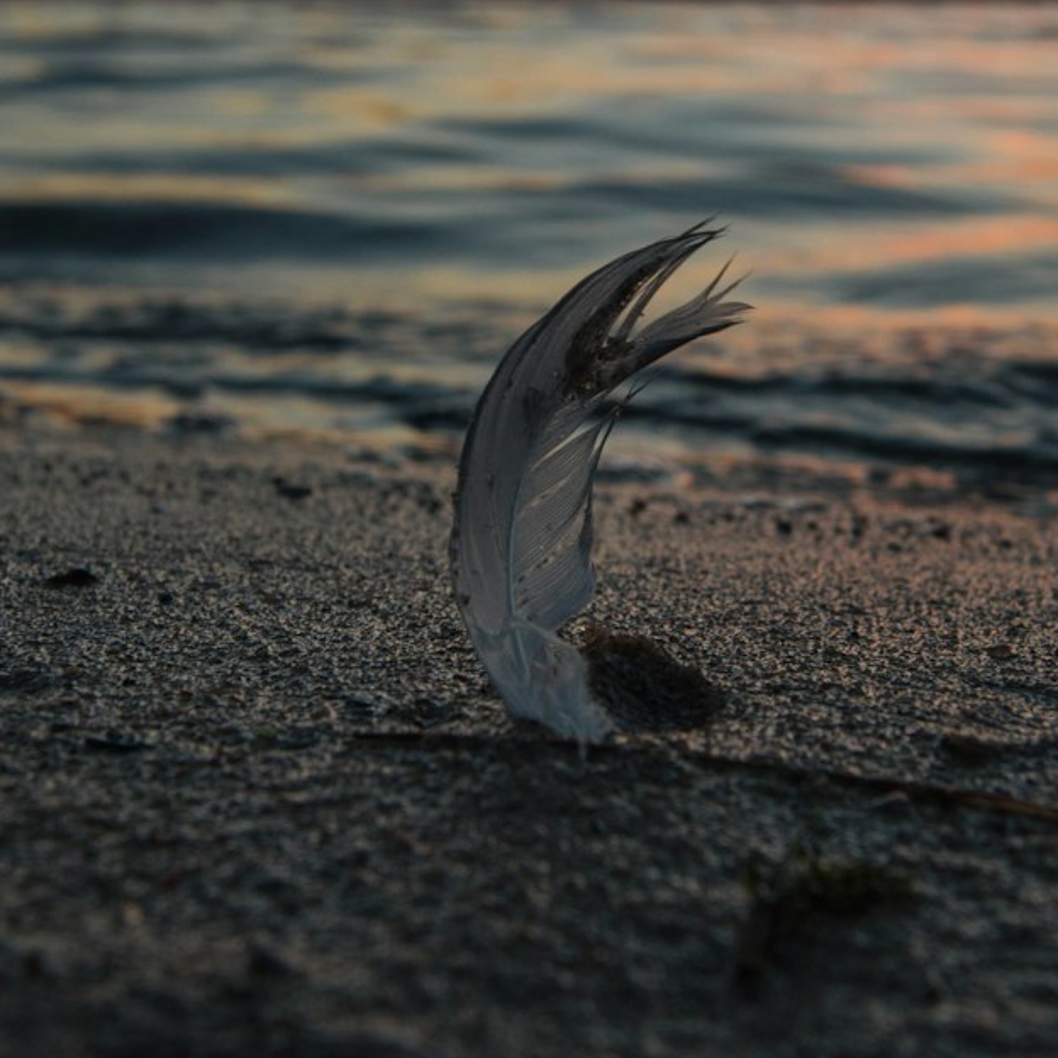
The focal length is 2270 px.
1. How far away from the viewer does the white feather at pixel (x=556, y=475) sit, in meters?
0.38 m
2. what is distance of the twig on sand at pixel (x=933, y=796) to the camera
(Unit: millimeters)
348 mm
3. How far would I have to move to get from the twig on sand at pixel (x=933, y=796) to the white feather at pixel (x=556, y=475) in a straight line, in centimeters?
8 cm
